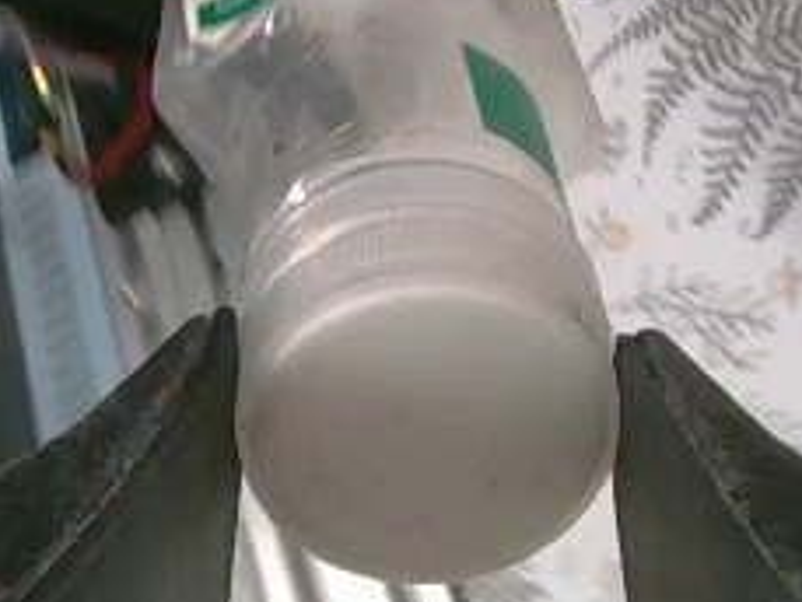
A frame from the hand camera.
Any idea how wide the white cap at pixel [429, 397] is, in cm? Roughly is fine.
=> 4 cm
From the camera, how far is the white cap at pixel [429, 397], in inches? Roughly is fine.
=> 5 in
